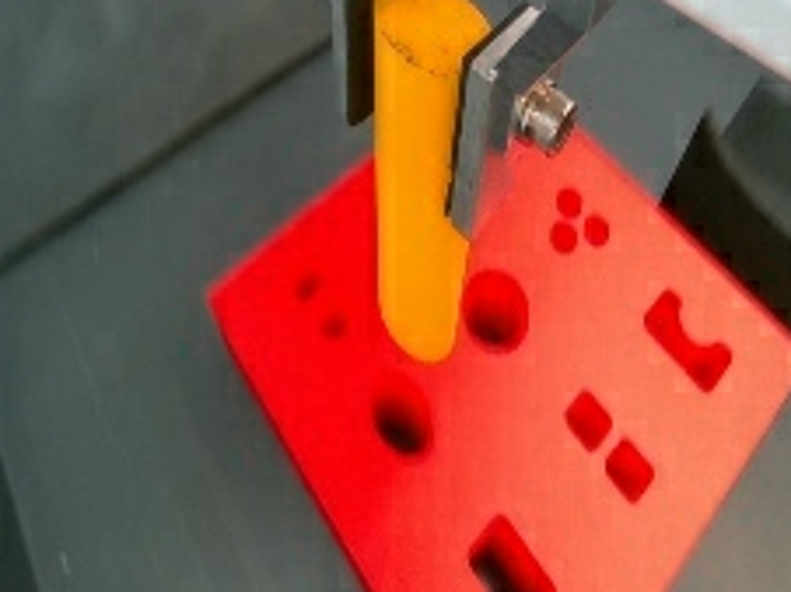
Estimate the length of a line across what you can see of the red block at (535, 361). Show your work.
Actual size ~ 22.7 cm
Edge pixels: (347, 550), (671, 226)
Size in the image = sqrt((671 - 347)**2 + (550 - 226)**2) = 458 px
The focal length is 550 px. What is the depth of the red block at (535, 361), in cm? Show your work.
Depth = focal length * actual size / size in the image = 550 * 22.7 / 458 = 27.3 cm
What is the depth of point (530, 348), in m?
0.287
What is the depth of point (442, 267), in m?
0.165
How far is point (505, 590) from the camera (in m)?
0.281
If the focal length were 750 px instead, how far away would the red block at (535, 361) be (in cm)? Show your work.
Depth = focal length * actual size / size in the image = 750 * 22.7 / 458 = 37.2 cm
